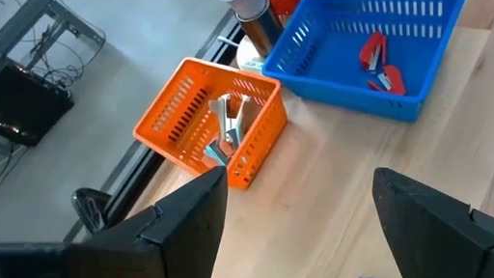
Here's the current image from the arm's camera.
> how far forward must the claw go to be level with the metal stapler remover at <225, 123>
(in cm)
That'd be 23.0 centimetres.
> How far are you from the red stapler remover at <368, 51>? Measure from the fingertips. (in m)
Distance is 0.238 metres.
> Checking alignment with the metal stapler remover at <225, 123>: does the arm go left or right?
Left, that's it.
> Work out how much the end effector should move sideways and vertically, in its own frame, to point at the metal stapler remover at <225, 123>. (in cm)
Move 6.4 centimetres to the left and 5.1 centimetres down.
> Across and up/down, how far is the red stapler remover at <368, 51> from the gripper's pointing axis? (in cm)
In the gripper frame, pointing the fingers straight at the red stapler remover at <368, 51> calls for a shift of 8.3 centimetres to the right and 2.6 centimetres up.
